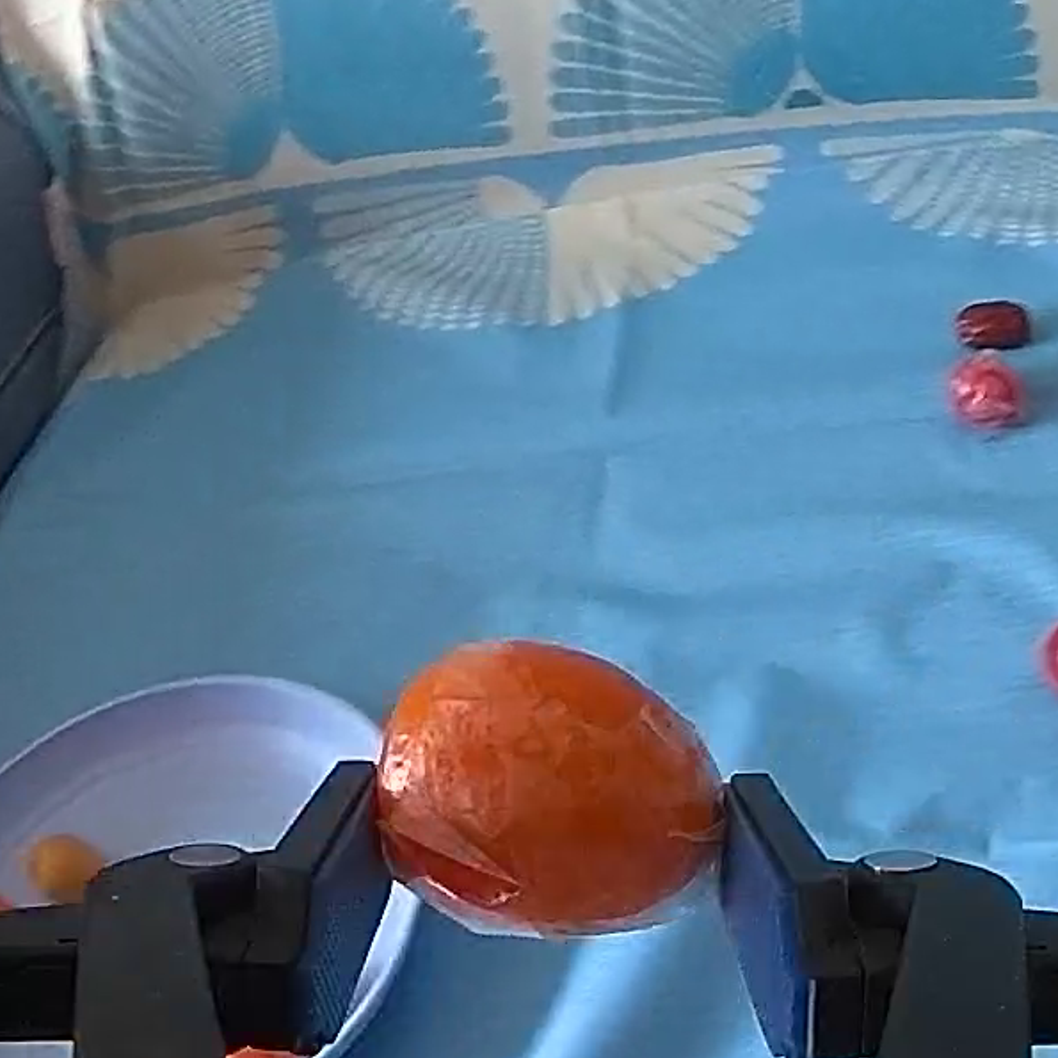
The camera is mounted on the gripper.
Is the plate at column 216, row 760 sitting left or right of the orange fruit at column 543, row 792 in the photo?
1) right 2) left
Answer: 2)
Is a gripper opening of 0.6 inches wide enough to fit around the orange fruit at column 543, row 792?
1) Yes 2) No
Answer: 2)
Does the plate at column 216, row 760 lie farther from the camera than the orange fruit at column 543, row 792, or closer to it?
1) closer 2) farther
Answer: 2)
